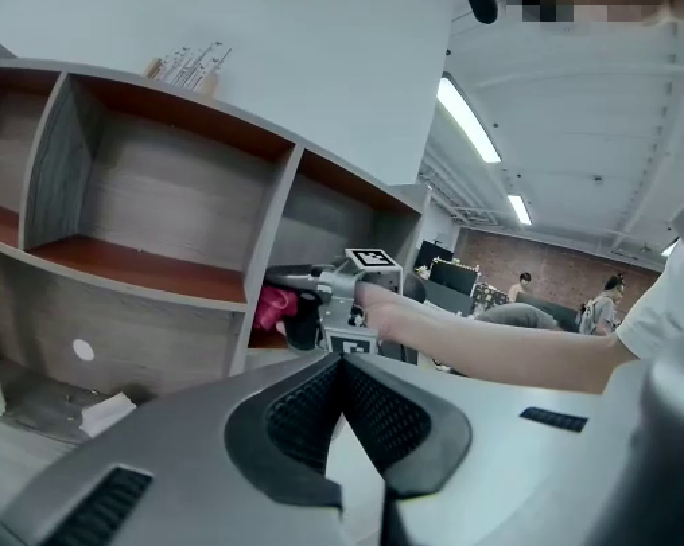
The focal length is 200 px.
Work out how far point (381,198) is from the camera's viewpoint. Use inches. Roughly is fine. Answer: Point (381,198) sits 14 inches from the camera.
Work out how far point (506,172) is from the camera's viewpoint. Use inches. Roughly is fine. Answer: Point (506,172) sits 96 inches from the camera.
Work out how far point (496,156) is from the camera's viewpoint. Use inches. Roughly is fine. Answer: Point (496,156) sits 62 inches from the camera.
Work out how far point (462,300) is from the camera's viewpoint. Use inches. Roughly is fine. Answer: Point (462,300) sits 84 inches from the camera.
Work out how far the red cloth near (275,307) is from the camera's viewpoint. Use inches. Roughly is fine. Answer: The red cloth near (275,307) sits 10 inches from the camera.
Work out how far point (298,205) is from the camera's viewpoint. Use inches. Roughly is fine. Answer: Point (298,205) sits 14 inches from the camera.
